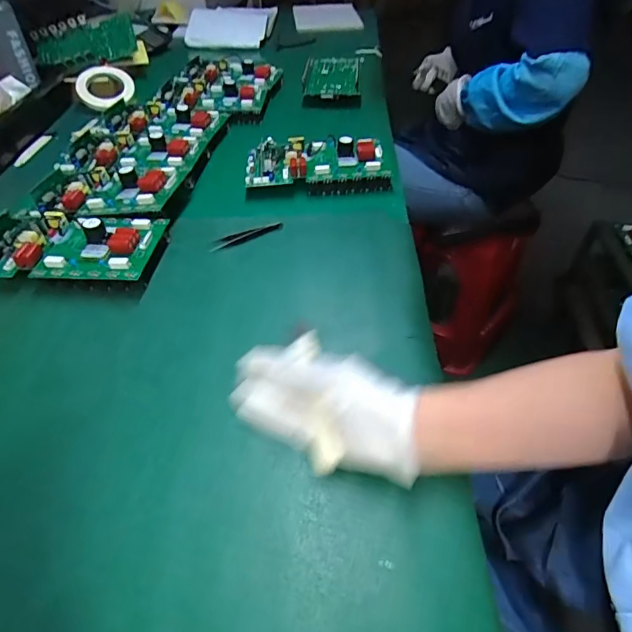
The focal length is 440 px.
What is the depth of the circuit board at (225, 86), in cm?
96.6
